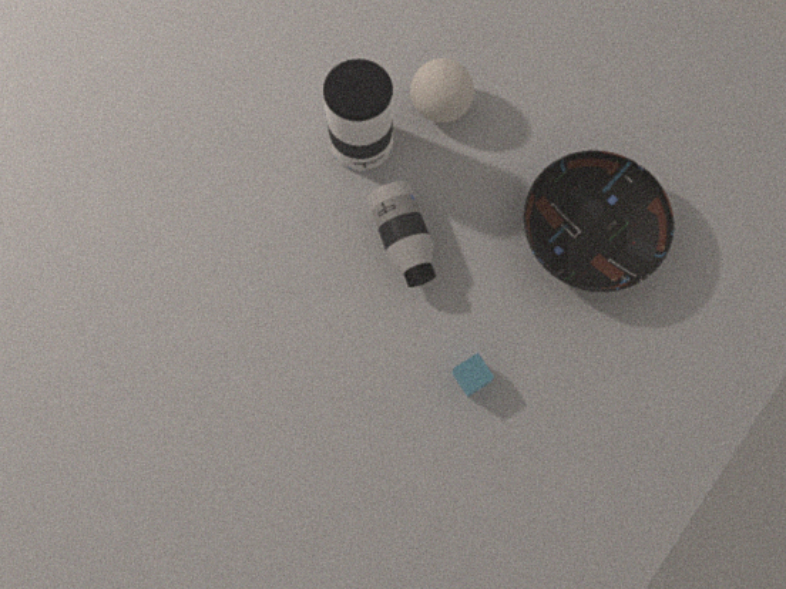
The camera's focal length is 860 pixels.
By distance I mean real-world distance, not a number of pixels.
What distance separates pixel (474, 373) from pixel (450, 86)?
about 29 cm
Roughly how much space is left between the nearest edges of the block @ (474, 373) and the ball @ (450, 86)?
about 25 cm
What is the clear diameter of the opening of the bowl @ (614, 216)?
about 14 cm
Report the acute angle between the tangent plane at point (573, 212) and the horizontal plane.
about 0 deg
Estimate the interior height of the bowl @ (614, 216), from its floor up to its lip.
about 4 cm
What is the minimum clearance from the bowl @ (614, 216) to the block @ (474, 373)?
about 11 cm
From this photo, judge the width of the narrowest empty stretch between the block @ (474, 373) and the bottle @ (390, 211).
about 9 cm
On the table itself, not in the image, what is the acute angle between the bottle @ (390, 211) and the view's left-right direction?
about 70 deg
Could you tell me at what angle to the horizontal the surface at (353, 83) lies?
about 0 deg
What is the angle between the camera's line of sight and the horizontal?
about 74 deg
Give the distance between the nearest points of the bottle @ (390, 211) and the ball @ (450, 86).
about 8 cm
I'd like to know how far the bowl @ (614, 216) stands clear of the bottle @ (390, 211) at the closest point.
about 9 cm
